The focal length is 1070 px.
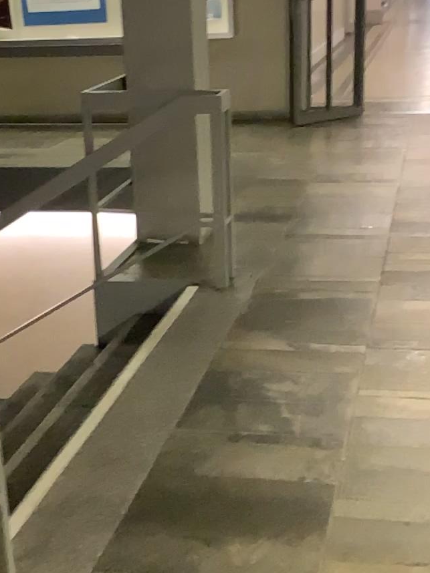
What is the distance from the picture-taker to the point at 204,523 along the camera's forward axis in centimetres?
298

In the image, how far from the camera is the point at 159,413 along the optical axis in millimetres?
3752

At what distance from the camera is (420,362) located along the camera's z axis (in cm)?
410

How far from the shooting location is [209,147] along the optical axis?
494 centimetres

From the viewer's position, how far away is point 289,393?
3.87m

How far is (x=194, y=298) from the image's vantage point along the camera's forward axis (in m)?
4.97

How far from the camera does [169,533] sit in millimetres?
2931
